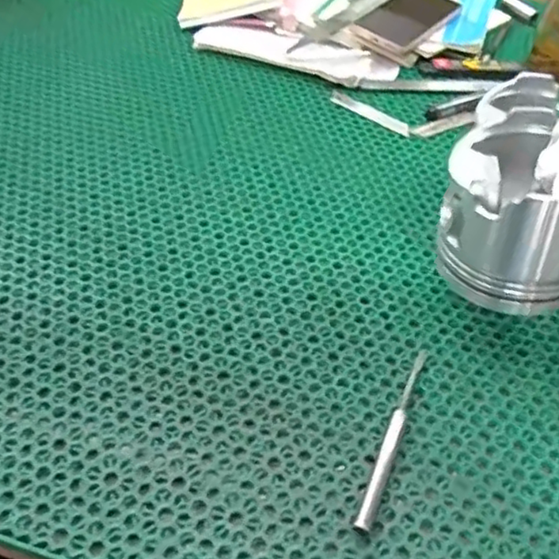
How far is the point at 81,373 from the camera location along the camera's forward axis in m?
0.447

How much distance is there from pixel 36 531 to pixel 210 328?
7.10 inches

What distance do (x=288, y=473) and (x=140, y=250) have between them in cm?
22.9

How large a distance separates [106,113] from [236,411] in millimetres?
383

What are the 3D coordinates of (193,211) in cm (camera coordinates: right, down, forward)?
(-7.8, -6.2, 57.1)

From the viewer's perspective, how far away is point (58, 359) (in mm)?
453

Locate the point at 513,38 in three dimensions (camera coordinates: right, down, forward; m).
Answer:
(0.304, -0.313, 0.826)

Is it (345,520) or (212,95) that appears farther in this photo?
(212,95)

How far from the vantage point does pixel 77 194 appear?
577 mm

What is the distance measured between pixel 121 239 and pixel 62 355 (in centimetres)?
12.4

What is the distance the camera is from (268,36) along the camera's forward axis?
773 mm

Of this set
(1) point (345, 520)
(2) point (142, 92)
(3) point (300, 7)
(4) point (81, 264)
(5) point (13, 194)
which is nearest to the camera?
(1) point (345, 520)

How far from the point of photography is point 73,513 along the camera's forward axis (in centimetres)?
38.0

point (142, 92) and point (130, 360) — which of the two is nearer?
point (130, 360)

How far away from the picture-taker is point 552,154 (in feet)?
1.338

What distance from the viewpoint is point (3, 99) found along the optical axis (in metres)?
0.639

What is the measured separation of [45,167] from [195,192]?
14.5cm

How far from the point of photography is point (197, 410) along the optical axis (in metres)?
0.434

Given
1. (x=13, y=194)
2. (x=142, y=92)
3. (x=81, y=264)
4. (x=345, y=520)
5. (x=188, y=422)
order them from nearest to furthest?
(x=345, y=520), (x=188, y=422), (x=81, y=264), (x=13, y=194), (x=142, y=92)

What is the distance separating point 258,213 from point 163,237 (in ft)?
0.294

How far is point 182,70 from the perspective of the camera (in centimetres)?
73.2

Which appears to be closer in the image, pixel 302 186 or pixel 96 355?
pixel 96 355

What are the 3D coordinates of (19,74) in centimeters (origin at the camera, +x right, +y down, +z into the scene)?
(-27.1, -21.4, 65.8)
